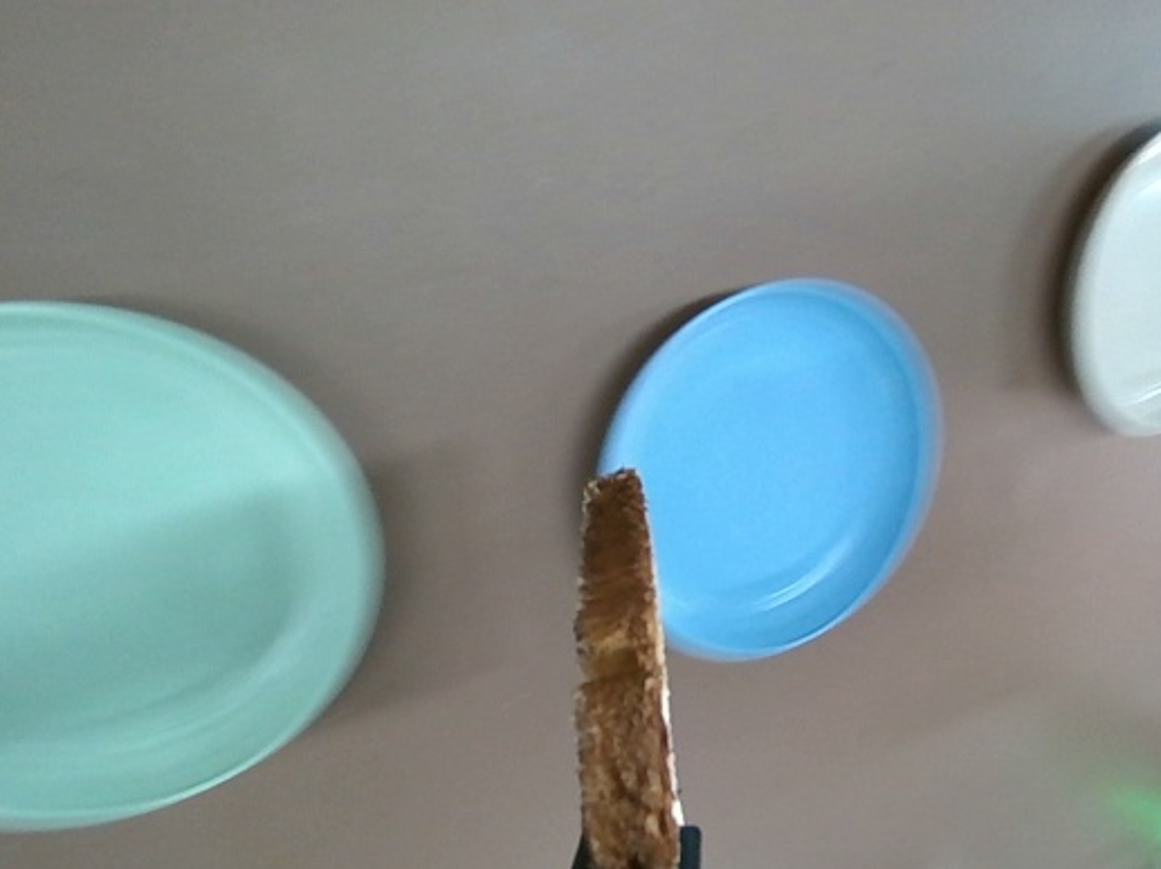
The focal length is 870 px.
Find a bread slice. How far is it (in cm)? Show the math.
Pixel: (632, 813)
Edge pixels: (580, 686), (665, 679)
Apparent span = sqrt((665 - 580)^2 + (686 - 679)^2) = 85 px
Physical span: about 1.3 cm
Distance = focal length * physical span / apparent span = 870 * 1.3 / 85 = 13.3 cm
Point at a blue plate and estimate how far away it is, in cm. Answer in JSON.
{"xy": [775, 432], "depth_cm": 46.7}
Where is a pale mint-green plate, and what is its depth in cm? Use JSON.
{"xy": [178, 533], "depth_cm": 34.3}
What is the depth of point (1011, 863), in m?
0.739
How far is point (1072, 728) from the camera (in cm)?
71.5
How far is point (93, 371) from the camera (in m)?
0.309
